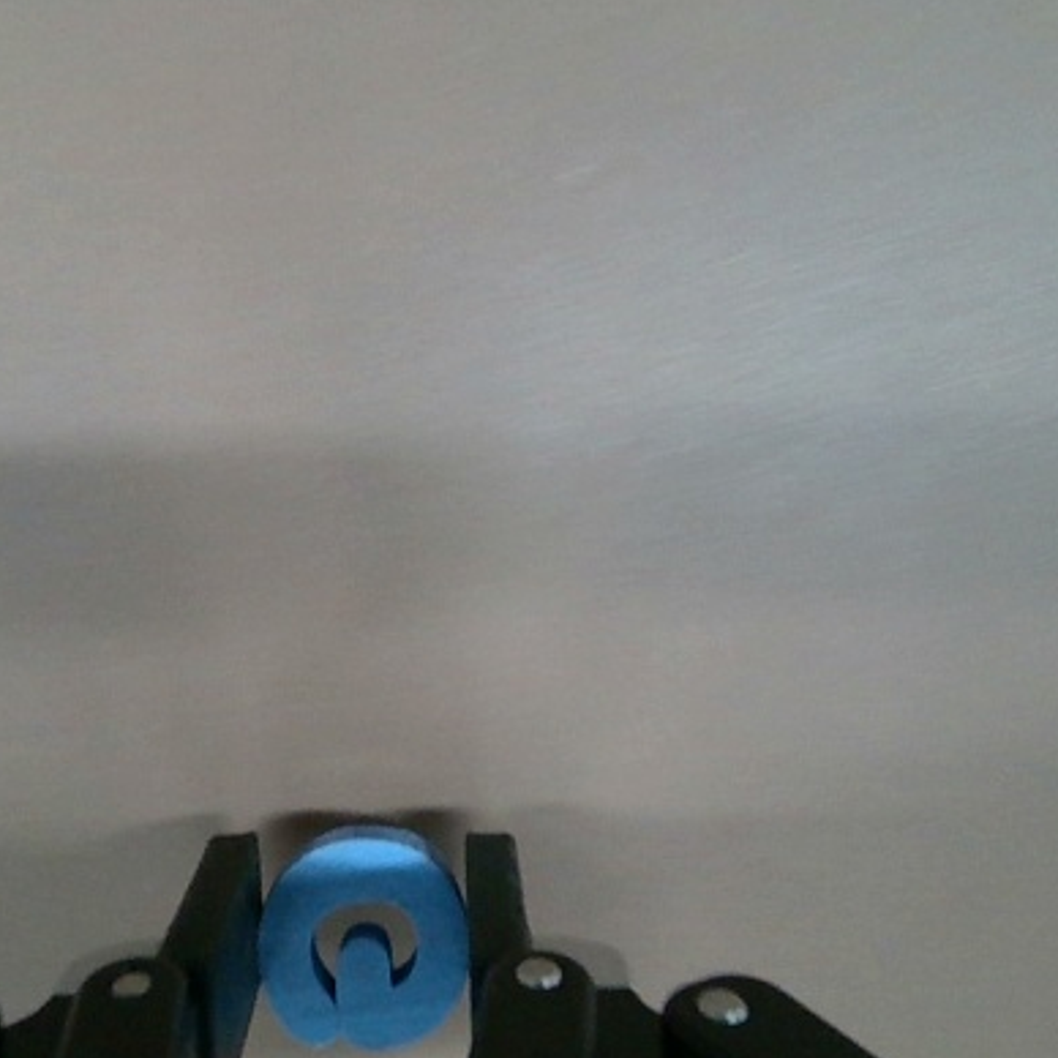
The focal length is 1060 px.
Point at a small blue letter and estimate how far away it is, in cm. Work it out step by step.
Location: (358, 944)
Opposite edges: (365, 824), (365, 1048)
Span in the image = 1048 - 824 = 224 px
Physical span: about 2.9 cm
Depth = focal length * physical span / span in the image = 1060 * 2.9 / 224 = 13.7 cm
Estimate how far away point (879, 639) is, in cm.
17.3
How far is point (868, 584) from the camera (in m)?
0.172
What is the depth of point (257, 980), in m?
0.153
